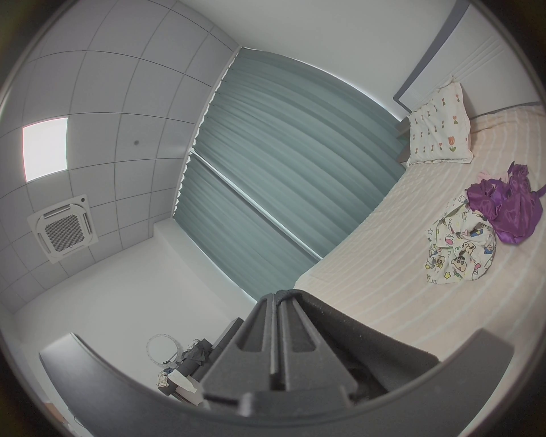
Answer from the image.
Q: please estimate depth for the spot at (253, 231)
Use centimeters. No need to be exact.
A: Roughly 211 cm.
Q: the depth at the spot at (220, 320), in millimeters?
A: Roughly 2133 mm.
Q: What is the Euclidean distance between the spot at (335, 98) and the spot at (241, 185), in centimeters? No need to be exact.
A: Roughly 156 cm.
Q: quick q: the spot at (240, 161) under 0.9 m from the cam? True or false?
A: False.
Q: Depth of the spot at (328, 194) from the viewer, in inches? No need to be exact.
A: Roughly 62 in.
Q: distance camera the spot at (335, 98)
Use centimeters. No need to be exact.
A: Roughly 122 cm.
